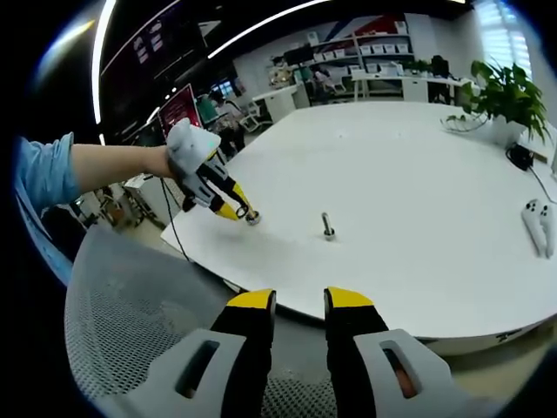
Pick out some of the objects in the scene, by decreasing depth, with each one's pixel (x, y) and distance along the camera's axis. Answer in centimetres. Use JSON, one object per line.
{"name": "white storage bin", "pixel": [372, 68], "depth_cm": 360.4}
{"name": "white desk", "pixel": [280, 103], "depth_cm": 331.7}
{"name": "white desk", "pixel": [414, 88], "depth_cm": 187.2}
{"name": "metal bolt", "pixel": [329, 232], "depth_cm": 32.3}
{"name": "white desk", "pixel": [403, 212], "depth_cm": 31.5}

